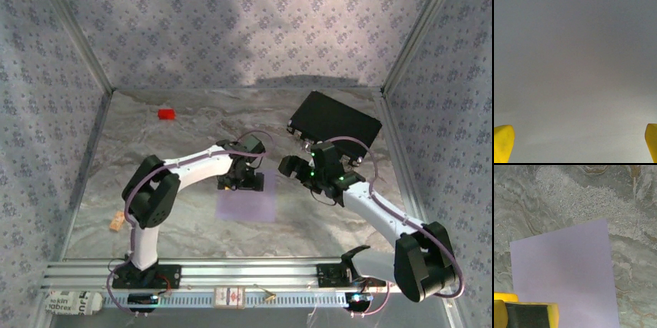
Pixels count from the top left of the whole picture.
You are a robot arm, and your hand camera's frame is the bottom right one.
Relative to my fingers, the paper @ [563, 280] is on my left.
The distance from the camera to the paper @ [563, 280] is 9.7in.
